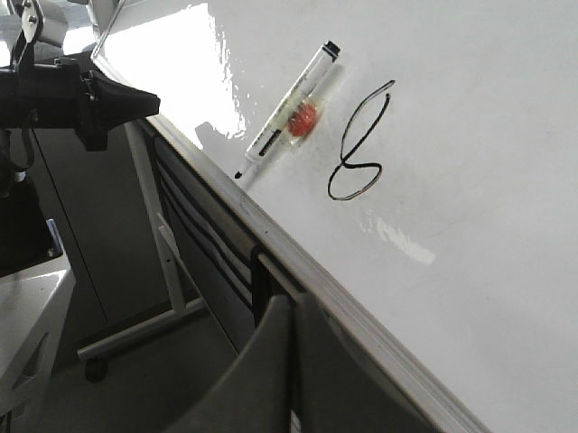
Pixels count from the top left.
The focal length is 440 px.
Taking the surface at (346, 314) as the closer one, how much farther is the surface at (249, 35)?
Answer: 21.1 cm
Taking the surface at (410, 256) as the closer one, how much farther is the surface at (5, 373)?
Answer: 16.8 cm
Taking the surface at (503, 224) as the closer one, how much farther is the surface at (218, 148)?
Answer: 22.4 cm
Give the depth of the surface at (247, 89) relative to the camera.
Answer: 46.3 cm
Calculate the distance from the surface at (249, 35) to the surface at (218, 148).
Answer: 13.6 cm
